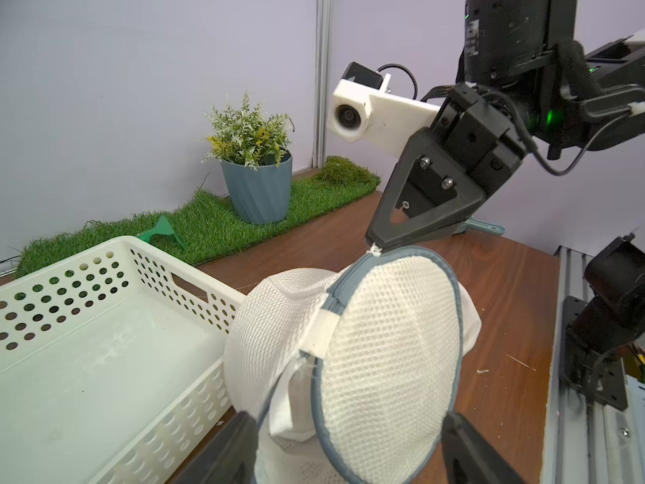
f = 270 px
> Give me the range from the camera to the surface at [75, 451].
The surface at [75, 451] is at a depth of 25.0 centimetres.
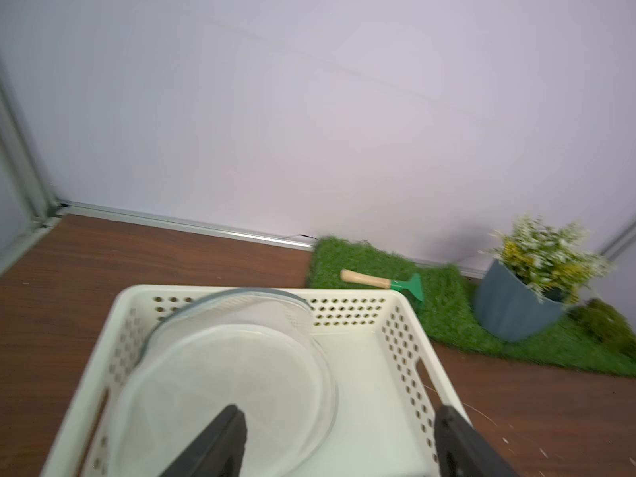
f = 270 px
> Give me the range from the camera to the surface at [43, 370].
The surface at [43, 370] is at a depth of 28.7 centimetres.
